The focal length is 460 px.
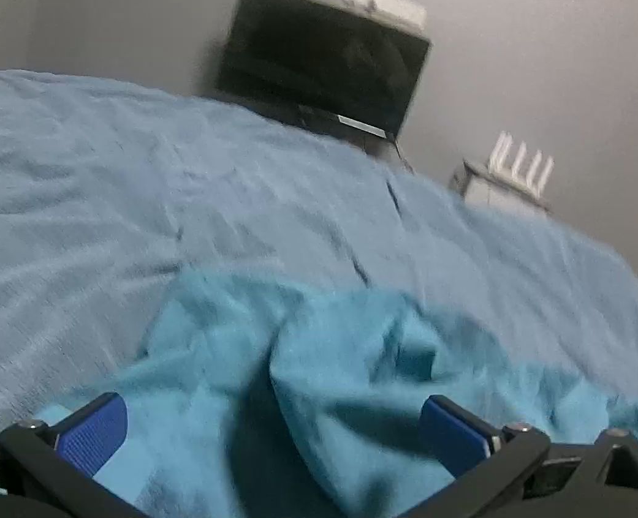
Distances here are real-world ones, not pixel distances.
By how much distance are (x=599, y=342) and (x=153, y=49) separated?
82.02 inches

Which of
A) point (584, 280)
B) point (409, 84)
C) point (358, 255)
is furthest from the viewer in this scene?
point (409, 84)

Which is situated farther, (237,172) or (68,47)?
(68,47)

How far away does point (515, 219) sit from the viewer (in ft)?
3.23

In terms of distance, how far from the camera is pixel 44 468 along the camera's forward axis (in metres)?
0.07

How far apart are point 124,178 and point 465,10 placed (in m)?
1.85

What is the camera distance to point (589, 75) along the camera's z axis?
1.80 meters

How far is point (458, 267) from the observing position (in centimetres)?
70.6

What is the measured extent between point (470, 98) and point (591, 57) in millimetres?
698

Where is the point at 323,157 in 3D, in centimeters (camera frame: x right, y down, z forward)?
(1.3, -21.9, 96.8)

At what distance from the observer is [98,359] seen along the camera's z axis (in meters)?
0.28

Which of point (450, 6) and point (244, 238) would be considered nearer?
point (244, 238)

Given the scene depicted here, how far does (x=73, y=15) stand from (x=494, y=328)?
7.676 feet

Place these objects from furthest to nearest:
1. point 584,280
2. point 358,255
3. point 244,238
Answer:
1. point 584,280
2. point 358,255
3. point 244,238

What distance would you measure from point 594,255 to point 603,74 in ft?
4.94

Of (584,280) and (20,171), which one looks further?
(584,280)

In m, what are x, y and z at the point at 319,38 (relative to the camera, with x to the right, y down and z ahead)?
(0.017, -0.886, 1.690)

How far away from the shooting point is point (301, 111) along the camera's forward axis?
1832 millimetres

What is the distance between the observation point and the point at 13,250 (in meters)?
0.34

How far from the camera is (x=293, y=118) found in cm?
186.3

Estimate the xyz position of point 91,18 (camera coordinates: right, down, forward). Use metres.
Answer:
(-1.083, -1.228, 1.835)

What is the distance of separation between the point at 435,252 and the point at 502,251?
7.90 inches

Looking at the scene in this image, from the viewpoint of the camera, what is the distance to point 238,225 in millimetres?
510
